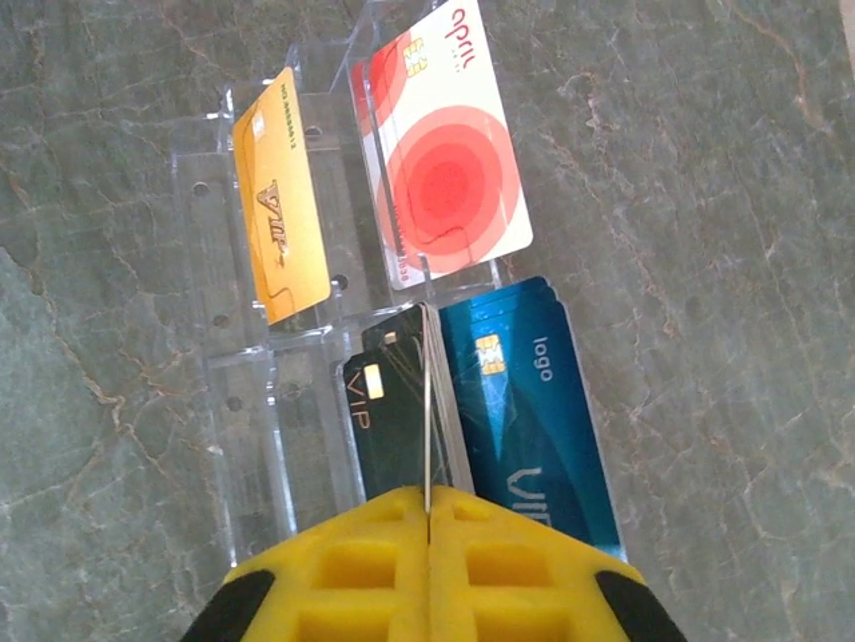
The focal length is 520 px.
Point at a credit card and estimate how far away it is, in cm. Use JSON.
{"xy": [271, 159], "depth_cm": 19.5}
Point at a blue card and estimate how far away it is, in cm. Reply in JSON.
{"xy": [532, 451], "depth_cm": 14.0}
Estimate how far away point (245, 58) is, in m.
0.254
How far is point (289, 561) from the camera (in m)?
0.066
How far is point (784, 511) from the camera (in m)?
0.290
